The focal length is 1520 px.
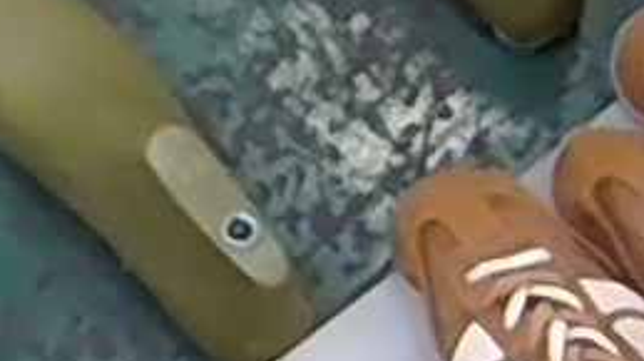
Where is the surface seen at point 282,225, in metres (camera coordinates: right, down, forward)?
(-0.020, 0.022, 0.757)

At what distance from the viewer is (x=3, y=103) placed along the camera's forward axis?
727 millimetres

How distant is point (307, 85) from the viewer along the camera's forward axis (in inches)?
31.23

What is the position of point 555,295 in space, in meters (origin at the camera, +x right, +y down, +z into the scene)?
(0.099, 0.048, 0.643)

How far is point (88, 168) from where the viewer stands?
69.4cm

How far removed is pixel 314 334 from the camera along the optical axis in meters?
0.681

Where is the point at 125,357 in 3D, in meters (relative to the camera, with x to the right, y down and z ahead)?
(-0.094, 0.084, 0.718)

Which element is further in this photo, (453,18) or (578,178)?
(453,18)

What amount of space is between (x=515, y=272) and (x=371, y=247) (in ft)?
0.393

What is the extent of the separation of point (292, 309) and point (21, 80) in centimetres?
17.1

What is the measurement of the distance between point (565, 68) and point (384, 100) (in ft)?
0.345

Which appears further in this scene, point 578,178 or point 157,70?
point 157,70

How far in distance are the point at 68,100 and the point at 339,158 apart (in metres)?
0.146

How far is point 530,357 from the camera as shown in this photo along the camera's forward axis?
0.621m

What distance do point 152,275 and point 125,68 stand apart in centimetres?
11.0

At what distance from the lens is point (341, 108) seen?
78.9 cm

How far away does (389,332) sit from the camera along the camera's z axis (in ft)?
2.238

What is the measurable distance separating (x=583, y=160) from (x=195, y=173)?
183 millimetres

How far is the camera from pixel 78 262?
29.17 inches

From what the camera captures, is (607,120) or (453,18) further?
(453,18)

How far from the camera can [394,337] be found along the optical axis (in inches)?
26.80
